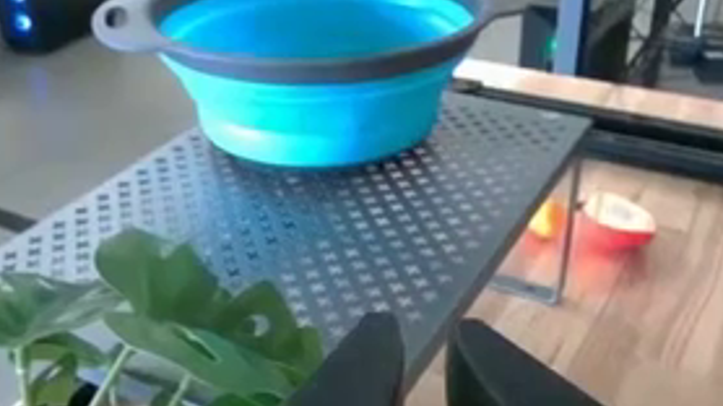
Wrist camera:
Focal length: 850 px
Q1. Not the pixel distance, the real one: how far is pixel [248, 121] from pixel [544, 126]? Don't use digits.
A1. Seven inches

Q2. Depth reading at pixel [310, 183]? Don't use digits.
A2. Eighteen inches

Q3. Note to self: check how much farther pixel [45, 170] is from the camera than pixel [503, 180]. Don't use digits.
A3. Eighty-three inches

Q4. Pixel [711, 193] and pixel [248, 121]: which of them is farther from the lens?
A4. Pixel [711, 193]

